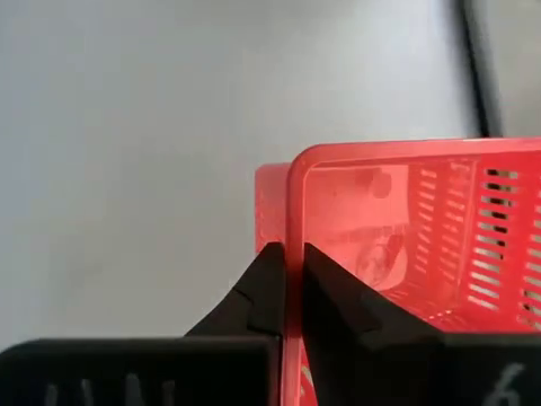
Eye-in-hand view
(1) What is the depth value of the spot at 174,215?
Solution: Around 271 mm
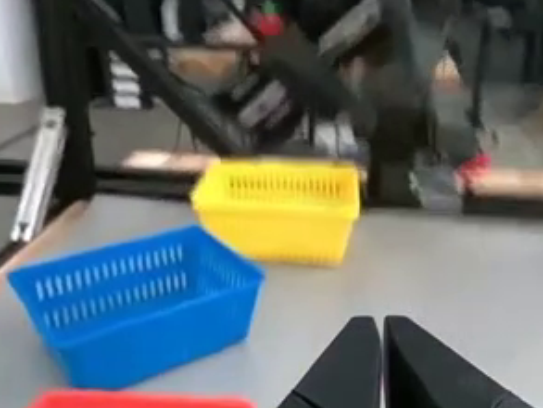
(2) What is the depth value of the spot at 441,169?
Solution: Around 700 mm
